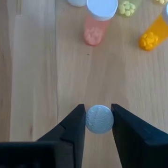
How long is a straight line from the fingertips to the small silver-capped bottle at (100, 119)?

About 1.3 centimeters.

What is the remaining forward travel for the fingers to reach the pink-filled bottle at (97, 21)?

About 4.6 centimeters.

